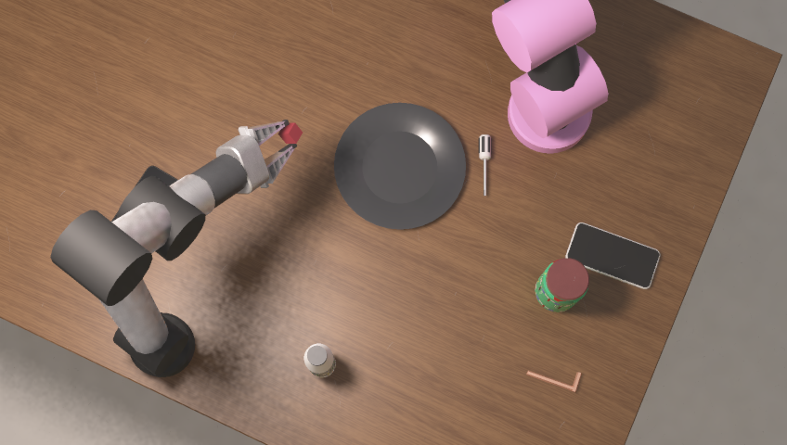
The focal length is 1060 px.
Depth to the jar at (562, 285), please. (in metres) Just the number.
1.6
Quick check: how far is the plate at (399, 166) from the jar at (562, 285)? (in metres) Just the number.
0.4
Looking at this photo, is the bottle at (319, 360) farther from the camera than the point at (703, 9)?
No.
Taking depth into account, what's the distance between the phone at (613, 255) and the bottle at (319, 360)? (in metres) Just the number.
0.5
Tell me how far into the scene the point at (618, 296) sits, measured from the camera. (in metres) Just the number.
1.8
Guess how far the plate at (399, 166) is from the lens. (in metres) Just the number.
1.8
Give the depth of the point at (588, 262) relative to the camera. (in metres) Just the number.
1.8
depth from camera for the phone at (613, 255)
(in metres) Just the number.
1.8
